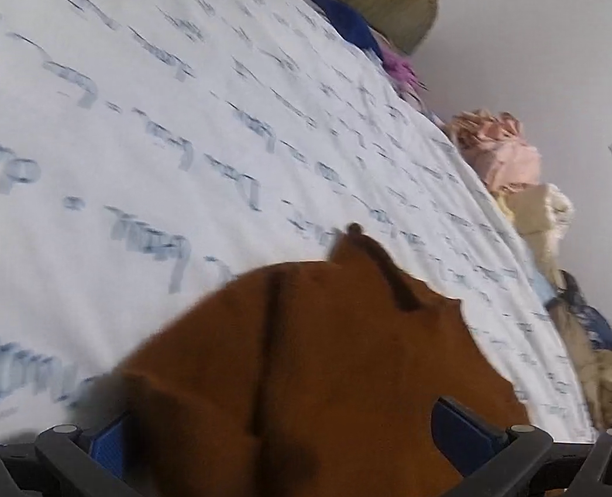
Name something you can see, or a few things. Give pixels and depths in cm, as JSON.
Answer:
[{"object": "brown sweater", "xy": [317, 376], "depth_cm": 17.3}, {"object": "white bedsheet", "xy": [37, 113], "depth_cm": 14.4}]

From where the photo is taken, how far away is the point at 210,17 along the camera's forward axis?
32.5cm

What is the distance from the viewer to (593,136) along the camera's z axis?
6.387 feet

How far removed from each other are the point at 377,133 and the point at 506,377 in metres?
0.321

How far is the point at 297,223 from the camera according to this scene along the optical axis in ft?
0.858

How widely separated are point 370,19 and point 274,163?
1803 mm

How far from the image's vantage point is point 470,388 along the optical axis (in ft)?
1.011

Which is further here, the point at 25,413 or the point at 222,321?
the point at 222,321

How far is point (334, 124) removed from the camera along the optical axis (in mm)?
411

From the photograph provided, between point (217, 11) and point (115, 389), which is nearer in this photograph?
point (115, 389)

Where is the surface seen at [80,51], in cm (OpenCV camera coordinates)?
(-11.0, -10.1, 18.0)

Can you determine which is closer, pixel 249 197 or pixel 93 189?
pixel 93 189

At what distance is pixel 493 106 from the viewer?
218.9 cm

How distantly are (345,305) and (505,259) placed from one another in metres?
0.524

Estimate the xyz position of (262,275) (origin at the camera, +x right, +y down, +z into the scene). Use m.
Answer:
(-0.020, 0.013, 0.204)

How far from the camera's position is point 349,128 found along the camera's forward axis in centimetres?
45.0

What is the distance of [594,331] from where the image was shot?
3.593 ft

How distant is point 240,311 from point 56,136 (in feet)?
0.346
